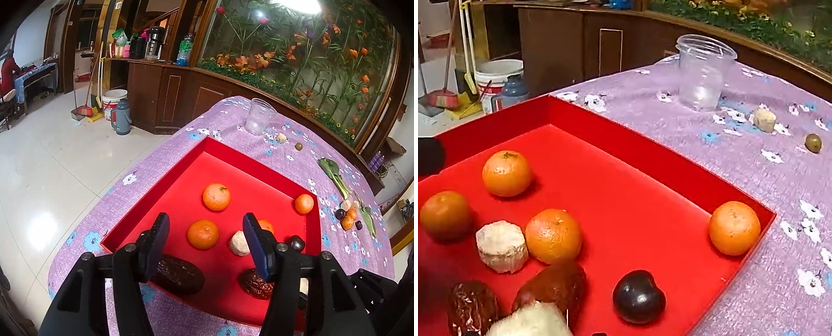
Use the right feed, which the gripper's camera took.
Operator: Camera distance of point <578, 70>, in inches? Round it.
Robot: about 61 inches
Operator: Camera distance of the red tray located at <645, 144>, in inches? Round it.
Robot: about 11 inches
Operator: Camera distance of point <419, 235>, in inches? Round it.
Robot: about 7 inches
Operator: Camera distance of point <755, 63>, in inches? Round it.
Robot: about 48 inches
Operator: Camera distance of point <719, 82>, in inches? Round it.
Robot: about 16 inches
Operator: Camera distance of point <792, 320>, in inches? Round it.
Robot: about 7 inches
